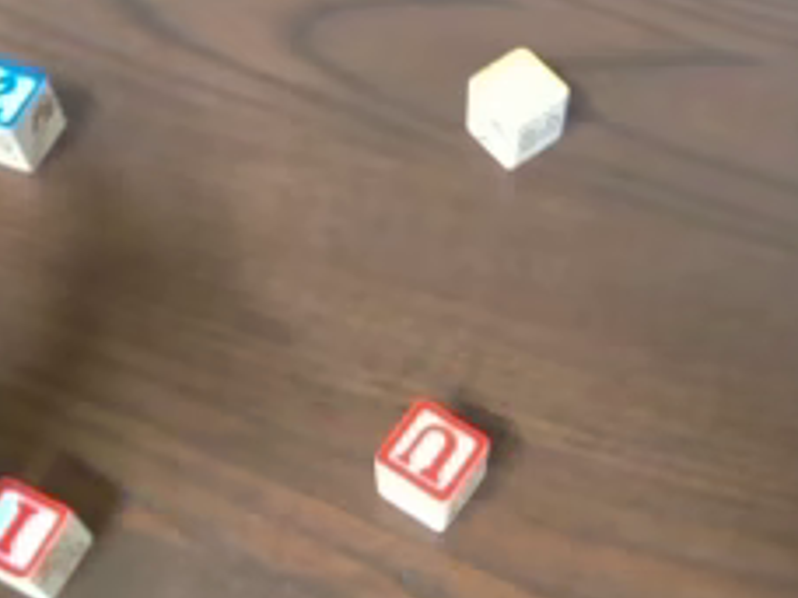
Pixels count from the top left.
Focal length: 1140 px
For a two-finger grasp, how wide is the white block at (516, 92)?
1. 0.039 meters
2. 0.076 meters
1. 0.039 meters

